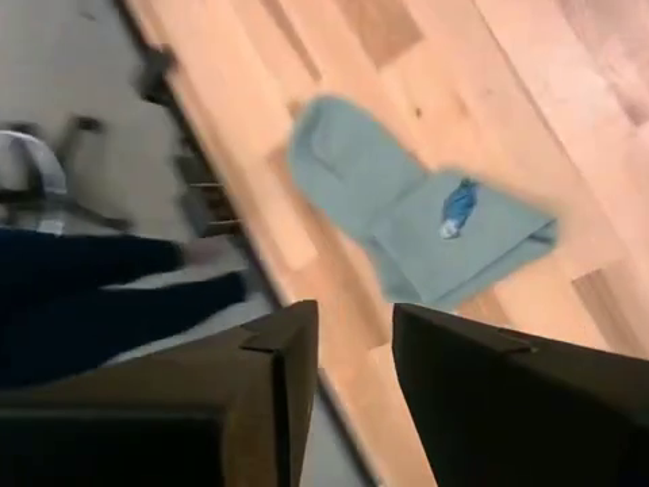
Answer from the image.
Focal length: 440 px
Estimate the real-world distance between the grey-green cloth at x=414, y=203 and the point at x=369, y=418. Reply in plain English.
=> The distance separating the grey-green cloth at x=414, y=203 and the point at x=369, y=418 is roughly 0.207 m.
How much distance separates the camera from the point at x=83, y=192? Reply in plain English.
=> From the look of it, the point at x=83, y=192 is 1.625 m from the camera.
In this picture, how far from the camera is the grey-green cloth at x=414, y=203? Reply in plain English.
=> Seen from the camera, the grey-green cloth at x=414, y=203 lies at a depth of 0.375 m.
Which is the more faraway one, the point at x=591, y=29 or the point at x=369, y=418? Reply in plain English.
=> Of the point at x=591, y=29 and the point at x=369, y=418, the more remote from the camera is the point at x=369, y=418.
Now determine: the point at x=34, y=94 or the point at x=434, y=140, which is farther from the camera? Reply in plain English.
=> Ranking the point at x=34, y=94 and the point at x=434, y=140 by depth, the farther comes out as the point at x=34, y=94.
